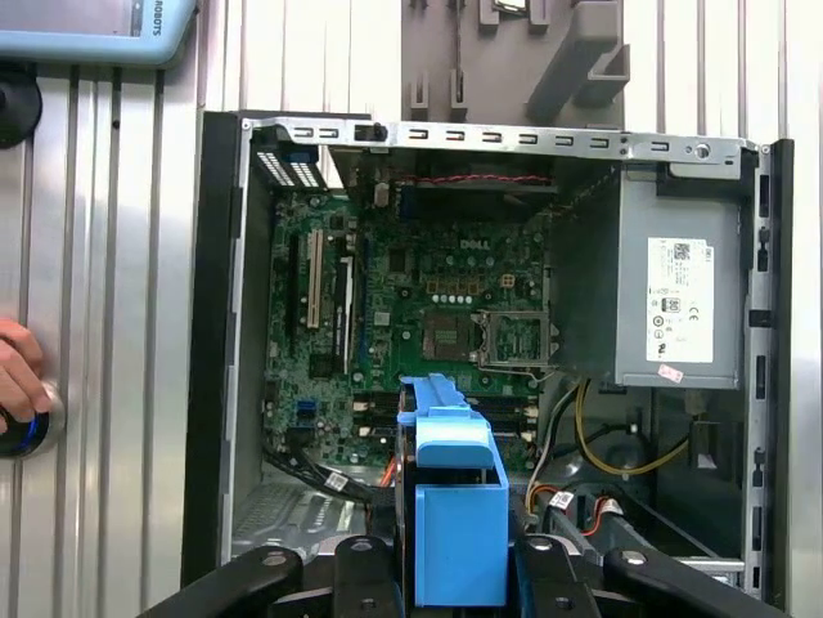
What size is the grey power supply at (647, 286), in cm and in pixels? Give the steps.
Actual span ~ 13.5 cm
Edges: (645, 385), (650, 171)
Span in pixels = sqrt((650 - 645)**2 + (385 - 171)**2) = 214 px
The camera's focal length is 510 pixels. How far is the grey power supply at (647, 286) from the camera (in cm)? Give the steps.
Depth = focal length * actual span / span in pixels = 510 * 13.5 / 214 = 32.2 cm
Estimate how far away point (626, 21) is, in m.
0.490
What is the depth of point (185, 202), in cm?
47.7
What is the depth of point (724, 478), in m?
0.314
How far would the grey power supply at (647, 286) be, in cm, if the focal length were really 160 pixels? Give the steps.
Depth = focal length * actual span / span in pixels = 160 * 13.5 / 214 = 10.1 cm
